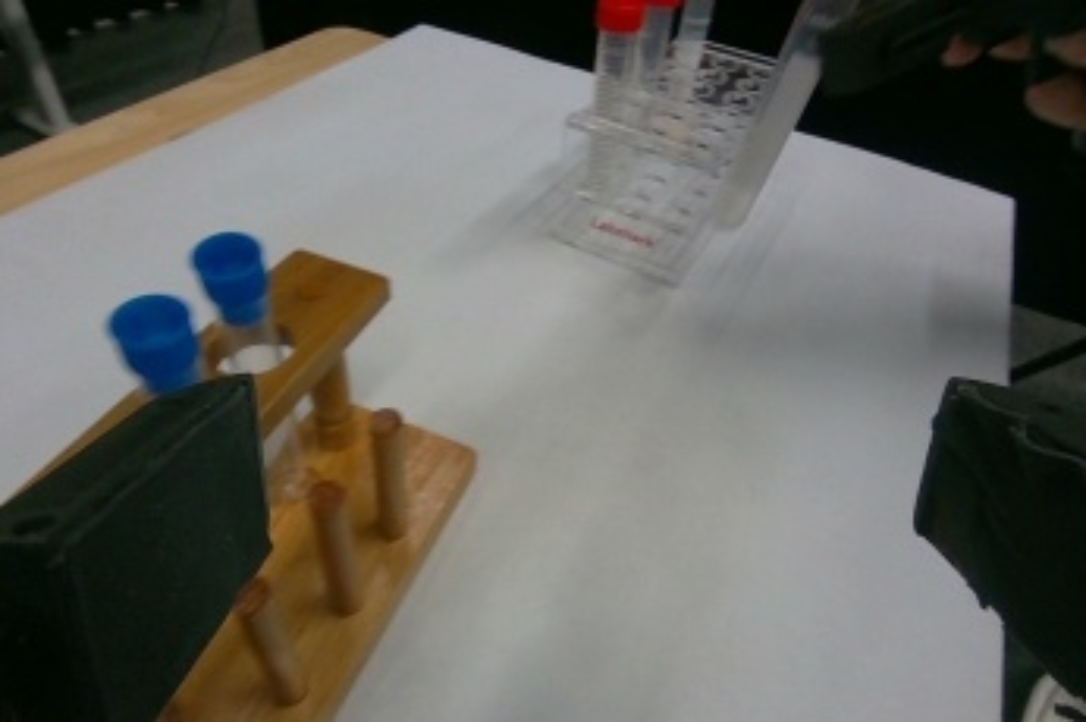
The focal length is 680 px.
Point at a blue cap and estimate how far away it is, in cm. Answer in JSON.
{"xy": [230, 255], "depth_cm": 16.1}
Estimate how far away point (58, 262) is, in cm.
33.9
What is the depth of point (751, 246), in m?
0.41
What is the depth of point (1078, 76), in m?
0.25
